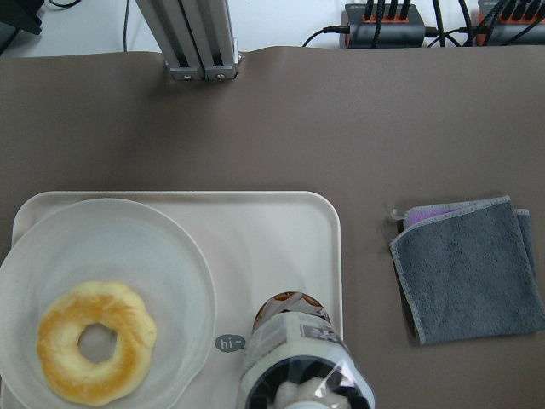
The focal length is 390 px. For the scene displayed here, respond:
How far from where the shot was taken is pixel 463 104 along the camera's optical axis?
399 mm

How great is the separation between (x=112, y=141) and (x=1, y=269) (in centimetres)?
15.1

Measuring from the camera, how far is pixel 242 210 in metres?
0.382

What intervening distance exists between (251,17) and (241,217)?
0.896 feet

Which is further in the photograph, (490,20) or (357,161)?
(490,20)

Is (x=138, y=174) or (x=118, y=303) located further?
(x=138, y=174)

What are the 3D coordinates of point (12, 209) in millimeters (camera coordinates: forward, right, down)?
(381, -253, 6)

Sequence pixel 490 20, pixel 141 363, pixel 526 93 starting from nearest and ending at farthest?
pixel 141 363, pixel 526 93, pixel 490 20

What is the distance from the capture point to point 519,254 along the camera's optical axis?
0.372 m

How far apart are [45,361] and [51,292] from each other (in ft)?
0.205

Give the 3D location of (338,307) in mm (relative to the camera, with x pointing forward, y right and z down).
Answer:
(369, 61, 97)

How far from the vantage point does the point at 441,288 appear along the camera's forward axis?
36.7cm

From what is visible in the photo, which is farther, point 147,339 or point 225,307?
point 225,307

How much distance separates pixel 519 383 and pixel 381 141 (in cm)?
26.2

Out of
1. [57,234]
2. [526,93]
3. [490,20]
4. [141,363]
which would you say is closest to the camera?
[141,363]

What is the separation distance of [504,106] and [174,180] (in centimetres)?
34.0

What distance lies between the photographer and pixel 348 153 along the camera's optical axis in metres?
0.392

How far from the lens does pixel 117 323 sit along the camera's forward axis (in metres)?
0.338

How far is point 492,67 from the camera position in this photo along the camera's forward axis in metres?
0.405

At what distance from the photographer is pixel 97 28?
1.707 feet

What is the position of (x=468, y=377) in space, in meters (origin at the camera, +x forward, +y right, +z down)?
(0.365, 0.182, 0.163)

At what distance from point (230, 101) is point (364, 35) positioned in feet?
0.648

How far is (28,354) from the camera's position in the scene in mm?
353
